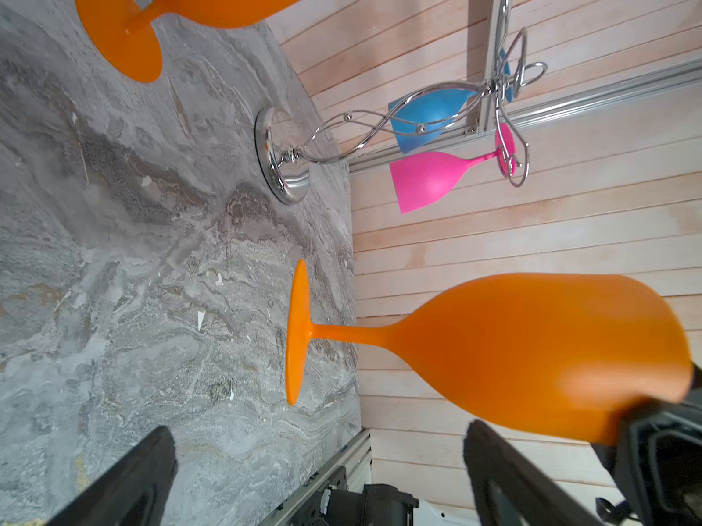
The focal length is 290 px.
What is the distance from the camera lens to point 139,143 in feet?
0.81

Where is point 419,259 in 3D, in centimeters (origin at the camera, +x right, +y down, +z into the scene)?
(18.8, -0.7, 86.3)

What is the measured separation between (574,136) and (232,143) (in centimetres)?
83.7

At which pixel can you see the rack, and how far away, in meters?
(288, 181), 0.475 meters

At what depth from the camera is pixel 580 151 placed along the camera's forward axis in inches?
31.38

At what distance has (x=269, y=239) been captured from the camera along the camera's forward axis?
43.1 centimetres

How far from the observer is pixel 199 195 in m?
0.31

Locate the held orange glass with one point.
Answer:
(522,356)

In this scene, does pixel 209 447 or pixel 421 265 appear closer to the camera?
pixel 209 447

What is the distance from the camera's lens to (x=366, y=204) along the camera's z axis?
0.94 metres

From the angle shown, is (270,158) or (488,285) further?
(270,158)

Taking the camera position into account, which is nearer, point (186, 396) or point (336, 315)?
point (186, 396)

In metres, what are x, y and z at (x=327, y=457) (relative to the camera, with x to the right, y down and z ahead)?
(-0.046, 0.335, 0.531)

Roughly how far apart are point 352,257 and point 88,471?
692mm

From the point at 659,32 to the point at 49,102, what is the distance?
3.287 ft

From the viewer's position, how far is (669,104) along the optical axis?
76.0 cm

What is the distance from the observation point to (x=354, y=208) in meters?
0.95

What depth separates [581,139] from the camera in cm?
80.1

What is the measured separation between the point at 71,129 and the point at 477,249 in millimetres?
828
